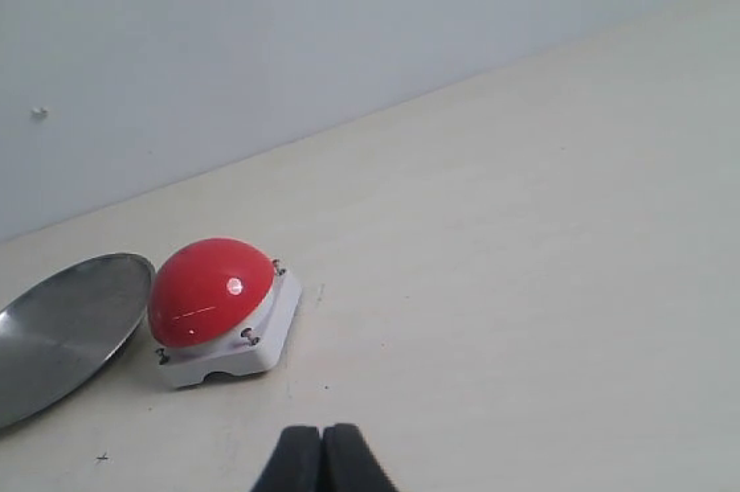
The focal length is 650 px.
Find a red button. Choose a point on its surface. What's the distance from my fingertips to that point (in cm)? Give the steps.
Where the fingertips would meet: pixel (323, 475), depth ≈ 12.0 cm
Red button: pixel (215, 281), depth ≈ 41.1 cm
Ahead = object depth - fingertip depth = 41.1 - 12.0 = 29.1 cm
Right of the fingertips ≈ -6.4 cm
Down from the fingertips ≈ -4.1 cm
Total distance = √(ahead² + right² + down²) = √(29.1² + (-6.4)² + (-4.1)²) = 30.1 cm
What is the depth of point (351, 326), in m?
0.423
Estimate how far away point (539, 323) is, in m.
0.356
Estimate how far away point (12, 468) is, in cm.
46.2
